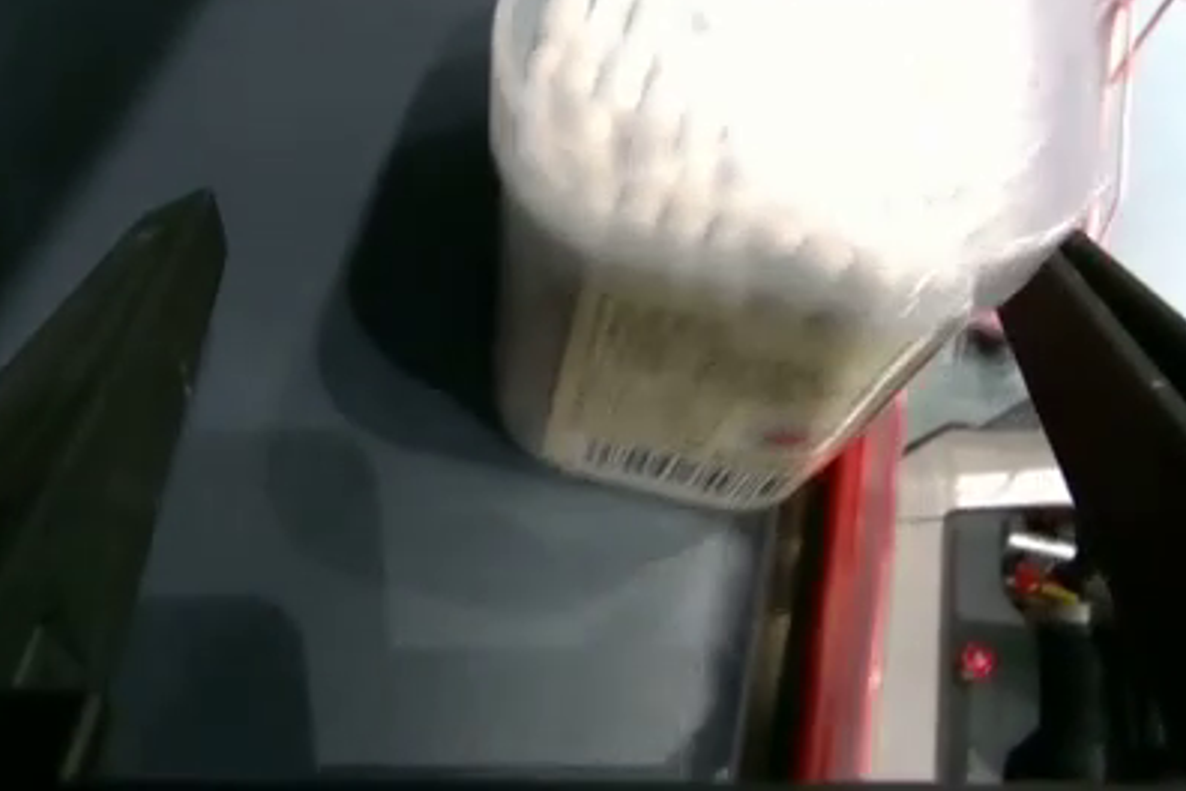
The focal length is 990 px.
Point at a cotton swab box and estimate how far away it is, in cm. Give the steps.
Location: (774, 109)
Opposite edges: (489, 113), (1097, 113)
Size in the image = 1097 - 489 = 608 px
Physical size ≈ 6.4 cm
Distance = focal length × physical size / size in the image = 990 × 6.4 / 608 = 10.4 cm
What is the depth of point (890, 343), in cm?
10.4
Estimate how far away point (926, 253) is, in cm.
9.8
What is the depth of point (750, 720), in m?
0.143
